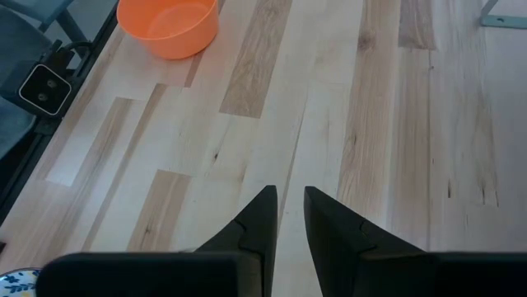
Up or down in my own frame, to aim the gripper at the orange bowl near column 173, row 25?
up

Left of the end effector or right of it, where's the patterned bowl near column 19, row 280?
left

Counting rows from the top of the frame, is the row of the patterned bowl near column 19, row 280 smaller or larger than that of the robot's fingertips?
larger

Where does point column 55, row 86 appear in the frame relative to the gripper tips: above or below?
above

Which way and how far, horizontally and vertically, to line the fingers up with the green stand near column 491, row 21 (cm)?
24.2cm right / 8.8cm up

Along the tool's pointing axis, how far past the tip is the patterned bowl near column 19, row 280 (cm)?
about 5.0cm

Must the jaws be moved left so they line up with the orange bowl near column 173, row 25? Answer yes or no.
yes

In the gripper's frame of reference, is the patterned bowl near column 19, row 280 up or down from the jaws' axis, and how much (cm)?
9.9cm down

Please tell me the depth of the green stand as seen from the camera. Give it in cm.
about 29.3cm

